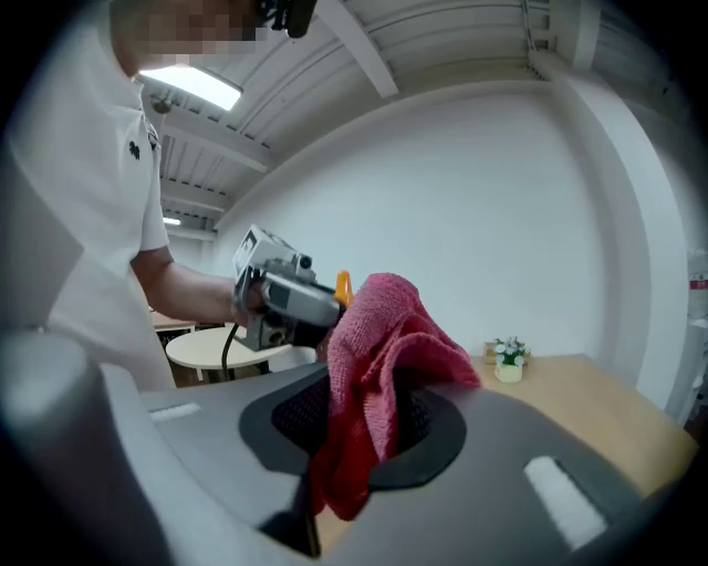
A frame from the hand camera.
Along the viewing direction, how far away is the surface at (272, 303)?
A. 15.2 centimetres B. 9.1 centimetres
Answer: A.
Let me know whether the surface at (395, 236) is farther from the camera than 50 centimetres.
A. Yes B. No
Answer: A.
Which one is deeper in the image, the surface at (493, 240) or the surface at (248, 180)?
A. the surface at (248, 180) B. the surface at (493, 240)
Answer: A.
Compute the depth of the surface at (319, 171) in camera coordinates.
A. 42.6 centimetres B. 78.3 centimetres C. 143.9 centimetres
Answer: C.
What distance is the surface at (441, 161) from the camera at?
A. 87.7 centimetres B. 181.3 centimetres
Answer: A.
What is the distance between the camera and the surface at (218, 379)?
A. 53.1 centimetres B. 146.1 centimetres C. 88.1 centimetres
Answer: C.
